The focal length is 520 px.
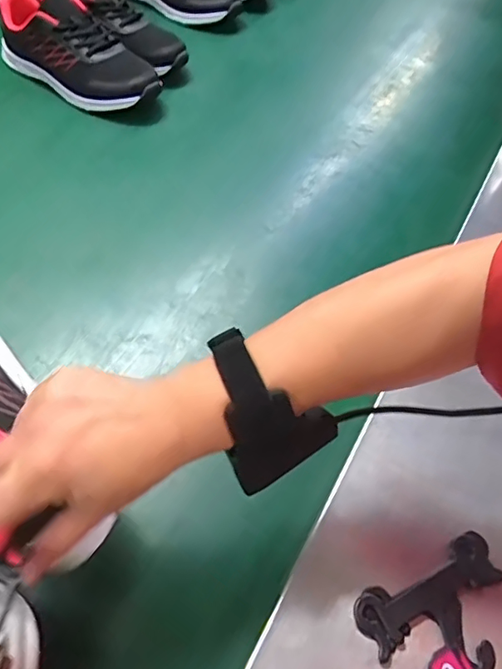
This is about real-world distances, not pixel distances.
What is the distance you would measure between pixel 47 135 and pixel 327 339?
21.89 inches

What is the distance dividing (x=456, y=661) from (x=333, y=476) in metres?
0.133

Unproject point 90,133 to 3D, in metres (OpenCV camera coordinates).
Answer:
(-0.210, -0.263, 0.668)

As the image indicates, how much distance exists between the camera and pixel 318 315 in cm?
28.5

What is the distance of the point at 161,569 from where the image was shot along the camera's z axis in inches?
15.21

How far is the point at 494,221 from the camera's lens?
30.08 inches

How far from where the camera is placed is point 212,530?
39.4 centimetres

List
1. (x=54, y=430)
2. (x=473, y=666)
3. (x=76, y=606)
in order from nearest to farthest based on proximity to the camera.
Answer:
(x=54, y=430)
(x=473, y=666)
(x=76, y=606)

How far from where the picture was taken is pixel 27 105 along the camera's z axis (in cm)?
70.7

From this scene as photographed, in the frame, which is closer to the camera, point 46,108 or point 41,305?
point 41,305

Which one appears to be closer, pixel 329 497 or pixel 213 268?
pixel 329 497

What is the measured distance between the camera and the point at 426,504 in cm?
40.5

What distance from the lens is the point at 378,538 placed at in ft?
1.285

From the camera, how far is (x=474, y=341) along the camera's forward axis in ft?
0.928

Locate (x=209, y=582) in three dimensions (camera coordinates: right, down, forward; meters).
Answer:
(-0.030, 0.179, 0.386)

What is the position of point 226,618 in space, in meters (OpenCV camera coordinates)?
(-0.017, 0.200, 0.379)

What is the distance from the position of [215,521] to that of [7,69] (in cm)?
70.7

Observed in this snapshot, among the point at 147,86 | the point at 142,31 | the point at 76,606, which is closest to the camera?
the point at 76,606

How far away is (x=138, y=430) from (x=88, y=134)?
0.522 m

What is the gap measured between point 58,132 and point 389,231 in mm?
443

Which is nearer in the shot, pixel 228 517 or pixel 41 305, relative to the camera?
pixel 228 517

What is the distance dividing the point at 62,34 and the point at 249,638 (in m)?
0.722

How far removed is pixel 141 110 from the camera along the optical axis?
27.75 inches
